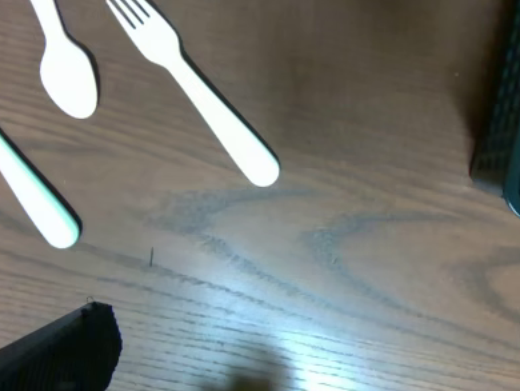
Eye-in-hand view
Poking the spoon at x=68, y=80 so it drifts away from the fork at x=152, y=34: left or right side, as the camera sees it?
right
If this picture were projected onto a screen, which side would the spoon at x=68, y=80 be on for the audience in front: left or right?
left
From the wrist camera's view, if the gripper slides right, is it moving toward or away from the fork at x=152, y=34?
away from
